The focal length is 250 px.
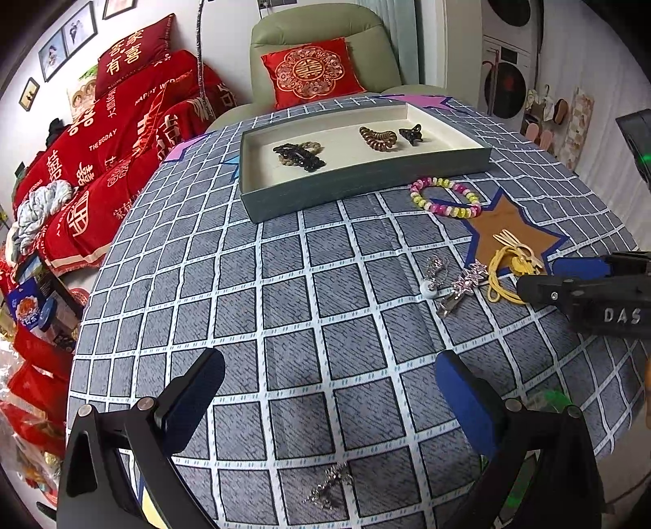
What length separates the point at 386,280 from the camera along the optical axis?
176 mm

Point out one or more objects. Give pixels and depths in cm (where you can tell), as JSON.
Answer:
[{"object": "black clip", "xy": [299, 157], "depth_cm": 28.3}, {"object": "tray", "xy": [366, 179], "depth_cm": 22.8}, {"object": "small silver clip", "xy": [329, 484], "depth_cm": 10.2}, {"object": "brown coil tie", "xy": [378, 138]}, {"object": "green bangle", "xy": [553, 399]}]

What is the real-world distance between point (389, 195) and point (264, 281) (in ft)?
0.482

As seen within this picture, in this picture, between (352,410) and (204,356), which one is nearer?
(204,356)

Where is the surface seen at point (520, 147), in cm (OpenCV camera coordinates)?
(34.7, -23.7, 30.9)

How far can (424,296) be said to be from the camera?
16.5 cm

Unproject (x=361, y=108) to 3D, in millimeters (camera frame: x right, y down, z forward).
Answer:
(55, -285, 349)

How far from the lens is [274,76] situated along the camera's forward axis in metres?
0.870

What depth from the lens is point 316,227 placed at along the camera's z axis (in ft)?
0.710

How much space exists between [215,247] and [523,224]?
12.12 inches

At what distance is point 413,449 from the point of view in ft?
0.355

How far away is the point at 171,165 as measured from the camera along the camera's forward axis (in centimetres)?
40.4

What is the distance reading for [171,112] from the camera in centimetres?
68.3

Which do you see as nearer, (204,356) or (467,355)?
(204,356)

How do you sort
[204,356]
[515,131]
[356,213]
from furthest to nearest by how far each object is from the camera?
[515,131], [356,213], [204,356]

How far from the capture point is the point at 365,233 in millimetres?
205

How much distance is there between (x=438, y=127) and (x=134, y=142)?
66.63 inches

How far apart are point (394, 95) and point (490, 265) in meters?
0.565
